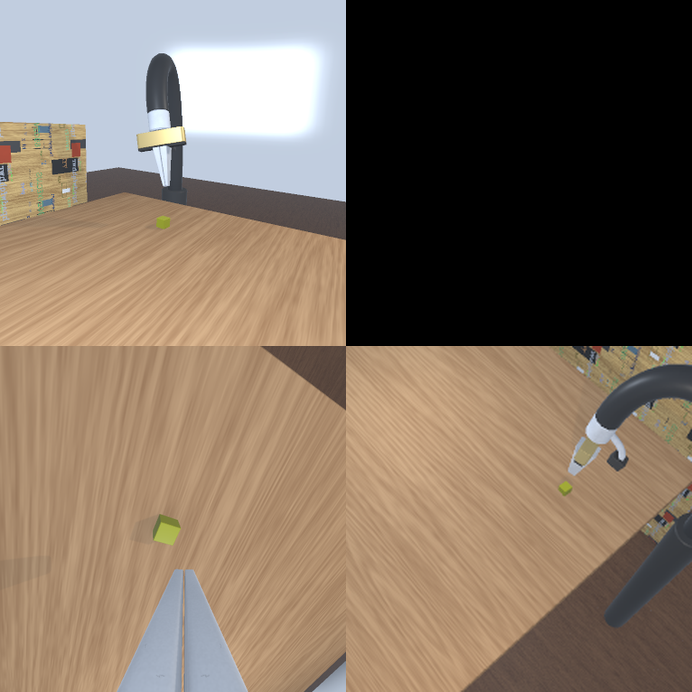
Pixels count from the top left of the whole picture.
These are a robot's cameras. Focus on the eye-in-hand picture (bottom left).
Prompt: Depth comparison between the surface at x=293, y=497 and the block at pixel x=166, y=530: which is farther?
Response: The surface at x=293, y=497

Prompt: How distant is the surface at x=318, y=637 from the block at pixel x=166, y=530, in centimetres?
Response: Approx. 51.8 centimetres

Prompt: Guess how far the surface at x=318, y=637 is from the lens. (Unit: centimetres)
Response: Approx. 37.3 centimetres

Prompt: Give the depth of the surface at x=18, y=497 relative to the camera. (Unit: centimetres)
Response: Approx. 16.1 centimetres

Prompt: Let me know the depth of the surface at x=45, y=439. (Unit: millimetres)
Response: Approx. 145 millimetres

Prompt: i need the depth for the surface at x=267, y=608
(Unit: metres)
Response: Approx. 0.288 metres

